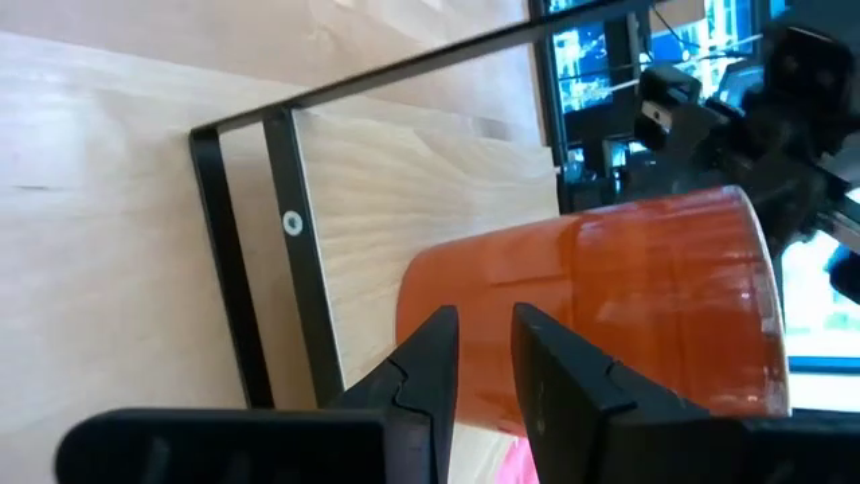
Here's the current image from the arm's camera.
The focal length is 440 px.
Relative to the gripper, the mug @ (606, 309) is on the right.
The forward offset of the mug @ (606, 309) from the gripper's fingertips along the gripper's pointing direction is 27 mm.
